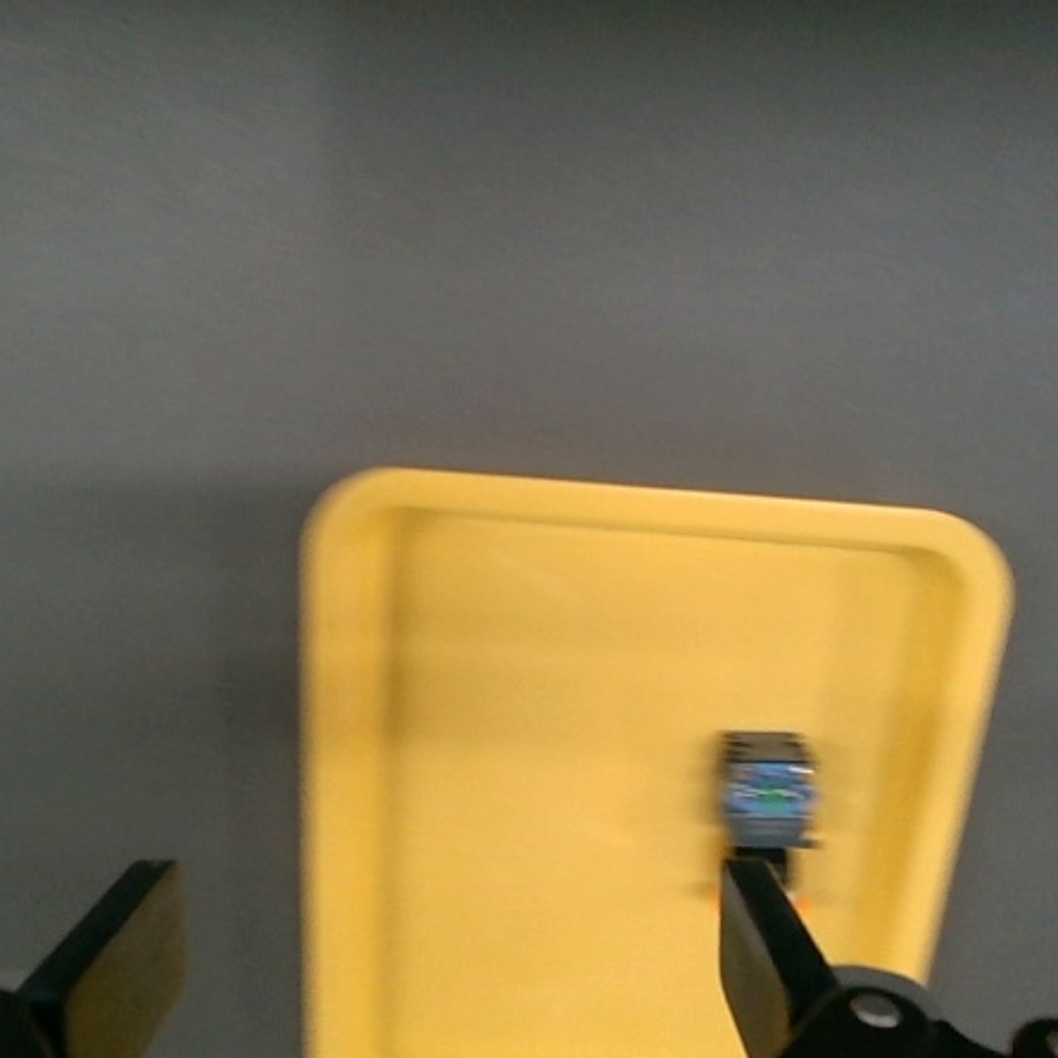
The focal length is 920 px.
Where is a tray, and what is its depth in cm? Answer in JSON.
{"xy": [441, 709], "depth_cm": 39.7}
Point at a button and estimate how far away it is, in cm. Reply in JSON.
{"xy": [769, 792], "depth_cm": 36.3}
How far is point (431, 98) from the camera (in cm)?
33.3
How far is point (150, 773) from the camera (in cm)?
41.9
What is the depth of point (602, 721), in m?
0.392
